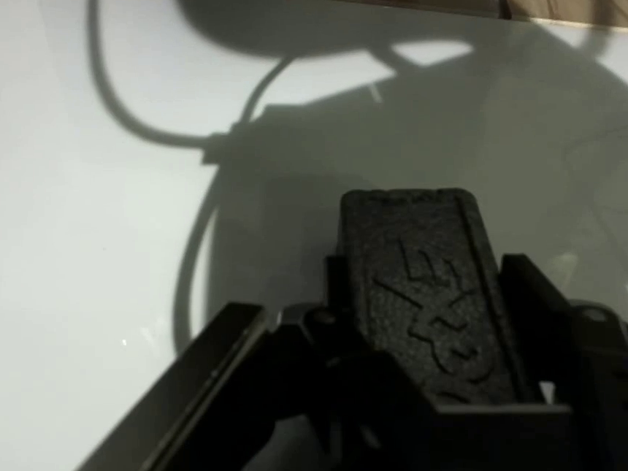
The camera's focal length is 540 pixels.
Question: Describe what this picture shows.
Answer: A dark gripper holds a dark grey block with line markings over a pale surface crossed by shadows of the arm and a cable.

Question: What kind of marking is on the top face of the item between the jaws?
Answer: Dark line-drawn marks

Question: Tell me the distance from the camera to the spot at (606, 401). [inches] Number only.
Answer: 3.4

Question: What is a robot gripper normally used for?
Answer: It is used to grasp, hold and move objects.

Question: Quick one: depth of the black eraser located at (431, 299) (inches)? Number only.
Answer: 6.1

Question: How far off is the spot at (491, 274) from whoever took this picture (inches)? Number only.
Answer: 6.3

Question: depth of the spot at (591, 330)
[inches] Number only.
Answer: 4.6

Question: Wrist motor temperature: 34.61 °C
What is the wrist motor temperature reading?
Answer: 34.61 °C

